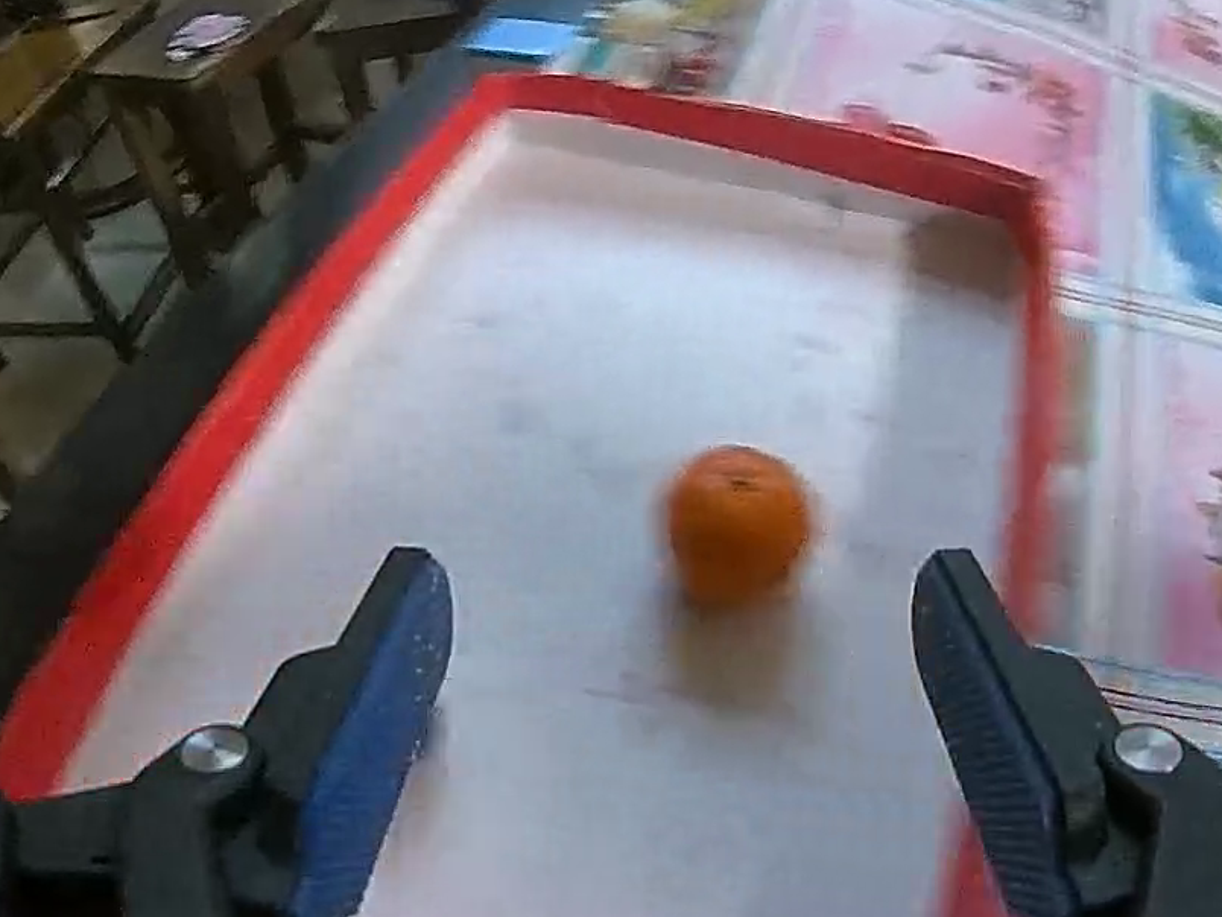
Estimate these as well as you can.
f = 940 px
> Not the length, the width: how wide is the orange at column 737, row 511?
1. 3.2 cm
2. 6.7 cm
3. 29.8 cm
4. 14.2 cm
1
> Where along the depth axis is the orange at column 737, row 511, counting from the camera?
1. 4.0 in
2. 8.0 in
2
